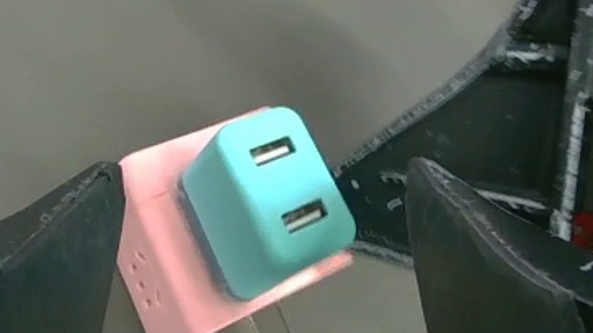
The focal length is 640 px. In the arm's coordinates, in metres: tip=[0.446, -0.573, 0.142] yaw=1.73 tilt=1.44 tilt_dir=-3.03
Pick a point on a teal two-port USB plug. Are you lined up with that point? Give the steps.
Teal two-port USB plug: at (267, 199)
Going straight down, the gripper lands at: (218, 229)
Error right in the picture ≈ 0.010 m
Error up in the picture ≈ 0.004 m
Picture right, in the arm's axes = (cos(yaw), sin(yaw)) = (cos(1.73), sin(1.73)) = (-0.159, 0.987)
Picture up, in the arm's axes = (-sin(yaw), cos(yaw)) = (-0.987, -0.159)
Move = error right × picture right + error up × picture up = 0.010 × (-0.159, 0.987) + 0.004 × (-0.987, -0.159) = (-0.006, 0.009) m
Goal = tip + move = (0.446, -0.573) + (-0.006, 0.009) = (0.440, -0.564) m
Length of the move = √((-0.006)² + 0.009²) = 0.011 m
Lined up (within 0.02 m)? 0.011 < 0.02, so yes
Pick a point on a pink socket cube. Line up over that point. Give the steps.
Pink socket cube: at (167, 281)
Going straight down, the gripper lands at: (218, 229)
Error right in the picture ≈ -0.008 m
Error up in the picture ≈ -0.009 m
Picture right, in the arm's axes = (cos(yaw), sin(yaw)) = (cos(1.73), sin(1.73)) = (-0.159, 0.987)
Picture up, in the arm's axes = (-sin(yaw), cos(yaw)) = (-0.987, -0.159)
Move = error right × picture right + error up × picture up = -0.008 × (-0.159, 0.987) + (-0.009) × (-0.987, -0.159) = (0.010, -0.006) m
Goal = tip + move = (0.446, -0.573) + (0.010, -0.006) = (0.456, -0.579) m
Length of the move = √(0.010² + (-0.006)²) = 0.012 m
Lined up already (within 0.02 m)? 0.012 < 0.02, so yes
